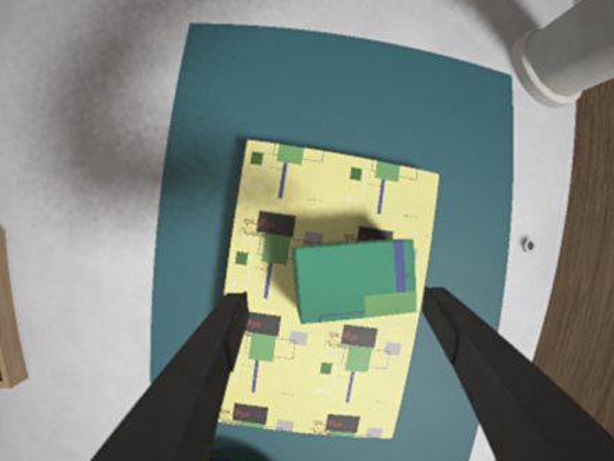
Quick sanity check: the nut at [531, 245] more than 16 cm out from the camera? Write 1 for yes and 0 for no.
1
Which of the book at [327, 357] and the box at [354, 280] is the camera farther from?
book
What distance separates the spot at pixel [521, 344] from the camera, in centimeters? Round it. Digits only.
34
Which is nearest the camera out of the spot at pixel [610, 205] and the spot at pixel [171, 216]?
spot at pixel [171, 216]
